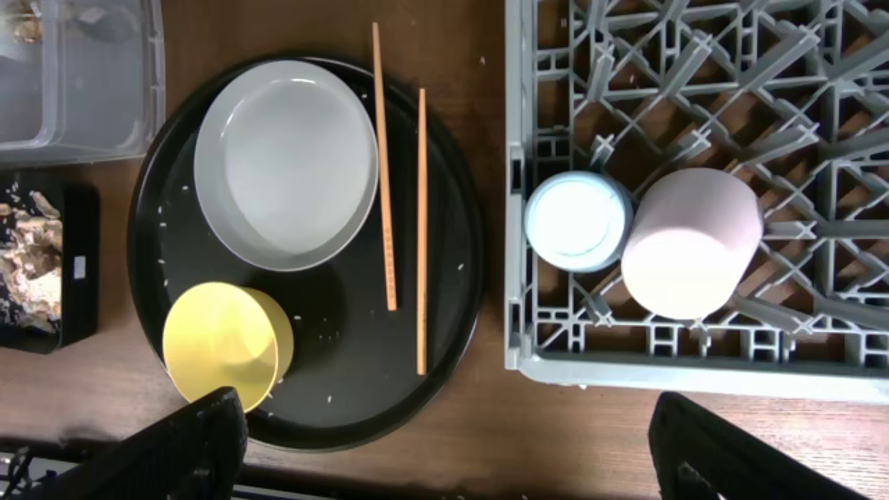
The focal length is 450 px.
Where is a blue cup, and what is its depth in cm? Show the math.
Location: (577, 220)
Edge pixels: (527, 203), (627, 237)
Span in the image = sqrt((627 - 527)**2 + (237 - 203)**2) = 106 px
Actual span ~ 6.0 cm
Distance from the camera = focal length * actual span / span in the image = 450 * 6.0 / 106 = 25.5 cm
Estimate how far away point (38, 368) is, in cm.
51.5
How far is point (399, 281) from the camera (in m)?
0.402
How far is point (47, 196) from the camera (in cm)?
48.9
